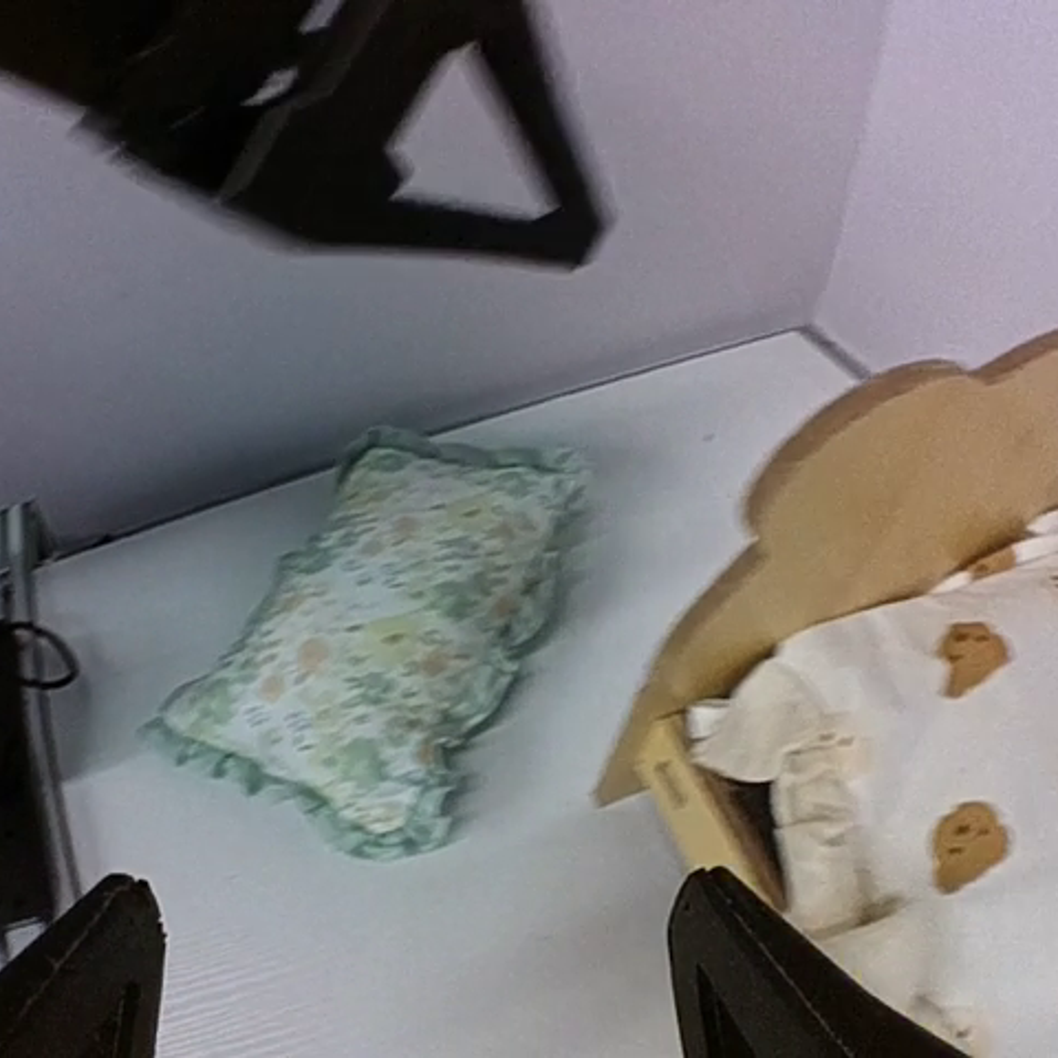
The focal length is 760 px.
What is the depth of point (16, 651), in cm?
42.8
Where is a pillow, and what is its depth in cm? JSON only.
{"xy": [391, 629], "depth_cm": 36.6}
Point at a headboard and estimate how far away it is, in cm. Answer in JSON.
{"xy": [931, 463], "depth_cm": 22.7}
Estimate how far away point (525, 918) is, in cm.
33.5
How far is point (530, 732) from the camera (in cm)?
40.4
